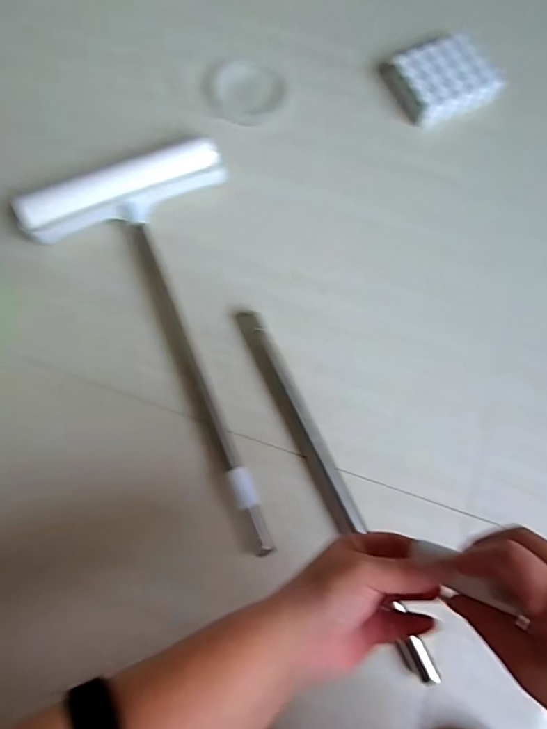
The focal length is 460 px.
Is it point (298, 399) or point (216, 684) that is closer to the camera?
point (216, 684)

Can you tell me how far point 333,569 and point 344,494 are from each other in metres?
0.211

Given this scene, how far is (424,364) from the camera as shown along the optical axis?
1.736 feet

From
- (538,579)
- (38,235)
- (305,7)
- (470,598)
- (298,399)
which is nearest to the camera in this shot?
(538,579)

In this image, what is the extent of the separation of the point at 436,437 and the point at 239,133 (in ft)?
1.617

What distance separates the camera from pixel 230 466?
490mm

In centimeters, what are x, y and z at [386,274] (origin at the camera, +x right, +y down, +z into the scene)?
(14.6, -11.6, 59.0)

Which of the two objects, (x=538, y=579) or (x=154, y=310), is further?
(x=154, y=310)

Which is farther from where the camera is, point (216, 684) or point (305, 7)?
point (305, 7)

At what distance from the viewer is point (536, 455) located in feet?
1.759

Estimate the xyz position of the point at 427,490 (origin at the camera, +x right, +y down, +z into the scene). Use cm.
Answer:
(17.1, 14.0, 50.7)

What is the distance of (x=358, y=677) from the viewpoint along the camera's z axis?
46.6 centimetres

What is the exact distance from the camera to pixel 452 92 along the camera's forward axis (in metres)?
0.616

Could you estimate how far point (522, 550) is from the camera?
24.1 cm

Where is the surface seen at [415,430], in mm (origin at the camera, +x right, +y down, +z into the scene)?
(163, 75, 522)

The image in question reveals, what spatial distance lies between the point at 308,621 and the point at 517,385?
0.378 metres

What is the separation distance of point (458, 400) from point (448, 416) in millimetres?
21

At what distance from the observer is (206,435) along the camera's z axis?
1.655 ft

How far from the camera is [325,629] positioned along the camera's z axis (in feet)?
0.873

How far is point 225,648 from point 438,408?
362 millimetres

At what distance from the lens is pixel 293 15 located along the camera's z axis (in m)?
0.626

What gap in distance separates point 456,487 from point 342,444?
13.4 cm

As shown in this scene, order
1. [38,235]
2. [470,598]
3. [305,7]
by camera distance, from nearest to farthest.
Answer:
[470,598] < [38,235] < [305,7]
